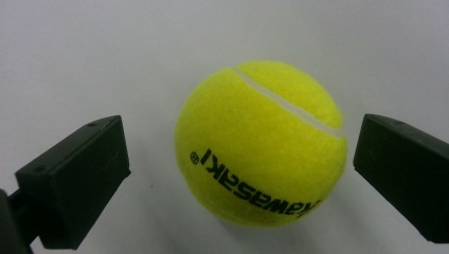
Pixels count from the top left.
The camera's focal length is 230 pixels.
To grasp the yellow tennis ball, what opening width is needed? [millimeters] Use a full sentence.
The width of the yellow tennis ball is 59 millimeters.

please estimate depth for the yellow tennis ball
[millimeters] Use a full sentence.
Relative to the camera, the yellow tennis ball sits at a depth of 65 millimeters.

